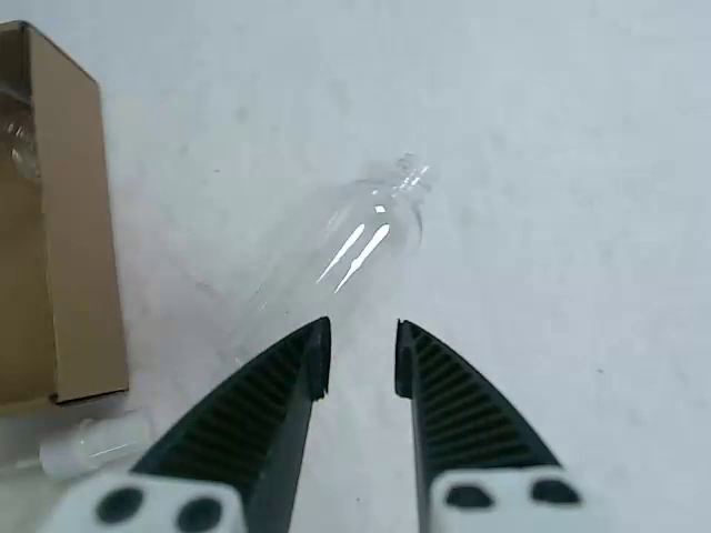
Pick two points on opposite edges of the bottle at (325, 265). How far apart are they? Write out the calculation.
Physical span ≈ 13.2 cm
Opposite edges: (229, 365), (423, 166)
Span in pixels = √((423 - 229)² + (365 - 166)²) = 278 px
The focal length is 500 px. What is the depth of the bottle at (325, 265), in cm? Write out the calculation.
Depth = focal length × physical span / span in pixels = 500 × 13.2 / 278 = 23.7 cm
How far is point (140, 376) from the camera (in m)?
0.23
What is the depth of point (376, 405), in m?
0.23
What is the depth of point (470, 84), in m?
0.25
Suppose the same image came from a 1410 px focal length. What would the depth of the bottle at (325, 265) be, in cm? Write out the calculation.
Depth = focal length × physical span / span in pixels = 1410 × 13.2 / 278 = 66.9 cm
